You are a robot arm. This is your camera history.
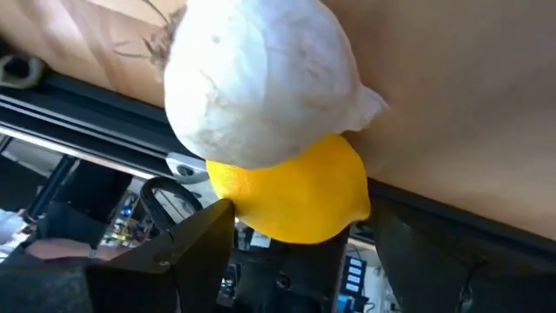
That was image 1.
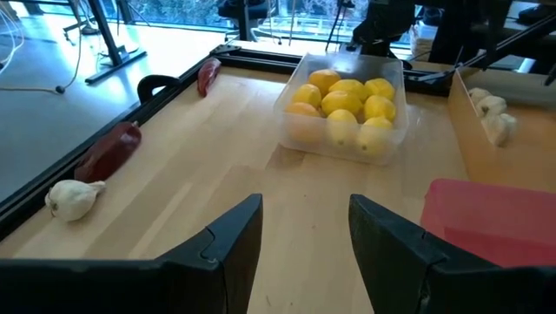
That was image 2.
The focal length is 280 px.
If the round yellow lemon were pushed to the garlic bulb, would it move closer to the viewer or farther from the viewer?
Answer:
closer
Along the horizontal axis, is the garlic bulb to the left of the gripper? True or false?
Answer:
true
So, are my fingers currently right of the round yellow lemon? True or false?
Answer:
false
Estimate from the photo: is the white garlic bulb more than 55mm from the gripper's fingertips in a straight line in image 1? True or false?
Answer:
true
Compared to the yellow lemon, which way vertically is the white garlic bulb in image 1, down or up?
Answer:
up
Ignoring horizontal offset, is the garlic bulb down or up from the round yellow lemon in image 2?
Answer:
down
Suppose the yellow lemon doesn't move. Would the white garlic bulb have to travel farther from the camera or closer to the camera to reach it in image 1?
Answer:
farther
